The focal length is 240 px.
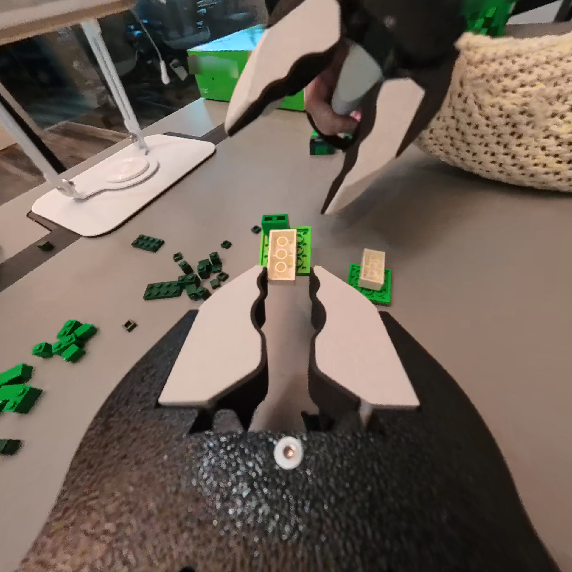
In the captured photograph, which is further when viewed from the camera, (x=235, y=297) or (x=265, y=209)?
(x=265, y=209)

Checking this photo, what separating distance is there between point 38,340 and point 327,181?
1.038ft

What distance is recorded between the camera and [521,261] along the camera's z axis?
0.623 ft

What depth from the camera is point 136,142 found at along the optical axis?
0.38 m

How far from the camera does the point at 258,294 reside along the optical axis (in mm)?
102

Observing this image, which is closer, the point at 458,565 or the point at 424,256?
the point at 458,565

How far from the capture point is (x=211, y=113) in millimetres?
464

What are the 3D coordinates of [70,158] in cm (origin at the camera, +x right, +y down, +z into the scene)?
(-190.2, -113.0, 212.0)

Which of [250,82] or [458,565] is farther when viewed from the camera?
[250,82]

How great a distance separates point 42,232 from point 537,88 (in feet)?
1.66

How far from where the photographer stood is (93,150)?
2154 mm

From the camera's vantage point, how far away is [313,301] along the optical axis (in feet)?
0.33

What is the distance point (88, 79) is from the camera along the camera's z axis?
2.54 m

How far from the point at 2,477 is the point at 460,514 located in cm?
23.5

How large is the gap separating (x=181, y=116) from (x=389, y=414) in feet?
1.95

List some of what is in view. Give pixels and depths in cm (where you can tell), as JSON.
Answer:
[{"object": "white brick", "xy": [371, 277], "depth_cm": 17.8}, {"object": "held assembly", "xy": [282, 255], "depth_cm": 14.0}, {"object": "cream knitted basket", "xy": [501, 108], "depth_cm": 19.7}, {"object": "small green brick", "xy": [275, 223], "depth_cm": 14.5}, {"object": "bright green plate", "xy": [301, 260], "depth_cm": 14.5}, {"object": "green box", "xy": [216, 71]}]

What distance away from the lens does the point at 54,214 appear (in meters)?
0.30

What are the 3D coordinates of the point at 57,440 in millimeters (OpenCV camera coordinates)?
(-144, 97, 151)
